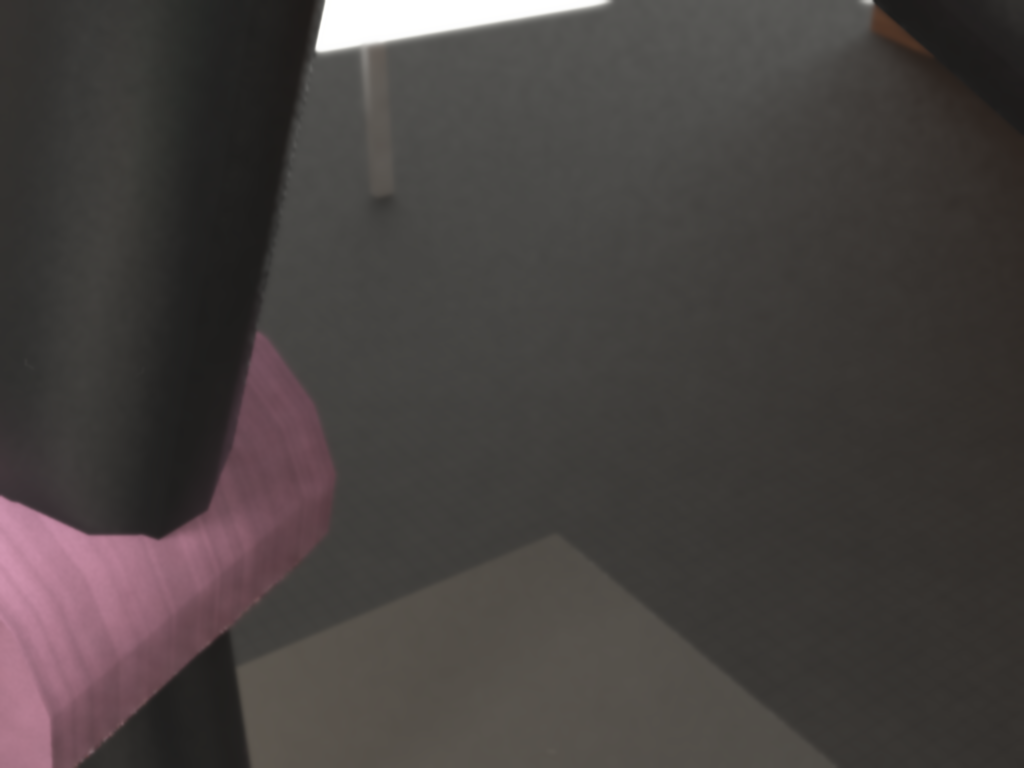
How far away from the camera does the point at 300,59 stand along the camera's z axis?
218mm

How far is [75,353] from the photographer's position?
230 mm

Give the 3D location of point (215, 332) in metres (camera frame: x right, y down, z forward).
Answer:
(-0.058, -0.010, 0.245)

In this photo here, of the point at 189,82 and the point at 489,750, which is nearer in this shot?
the point at 189,82

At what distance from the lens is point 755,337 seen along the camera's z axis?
8.923 feet

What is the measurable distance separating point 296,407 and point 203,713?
0.265 feet

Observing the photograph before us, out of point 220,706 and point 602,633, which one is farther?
point 602,633

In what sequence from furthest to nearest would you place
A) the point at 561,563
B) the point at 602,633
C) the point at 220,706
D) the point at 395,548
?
the point at 395,548
the point at 561,563
the point at 602,633
the point at 220,706

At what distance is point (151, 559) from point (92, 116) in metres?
0.109

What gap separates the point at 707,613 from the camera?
1923mm

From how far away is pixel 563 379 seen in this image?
2565mm

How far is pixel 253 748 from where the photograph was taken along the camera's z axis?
50.3 cm

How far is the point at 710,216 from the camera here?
332.7 cm

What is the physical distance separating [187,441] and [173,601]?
0.135 ft

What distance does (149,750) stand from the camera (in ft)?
1.001

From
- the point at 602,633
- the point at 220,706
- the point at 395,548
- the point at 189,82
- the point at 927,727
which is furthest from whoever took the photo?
the point at 395,548

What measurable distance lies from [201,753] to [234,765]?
0.021 meters

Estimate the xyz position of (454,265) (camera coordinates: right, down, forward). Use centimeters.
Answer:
(-14.1, -29.0, 306.5)

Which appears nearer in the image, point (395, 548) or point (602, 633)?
point (602, 633)

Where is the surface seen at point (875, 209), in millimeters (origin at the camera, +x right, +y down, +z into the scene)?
(974, -468, 3360)

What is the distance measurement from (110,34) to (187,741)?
0.189 m

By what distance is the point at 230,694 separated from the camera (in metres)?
0.330

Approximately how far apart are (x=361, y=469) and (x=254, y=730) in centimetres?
177.7
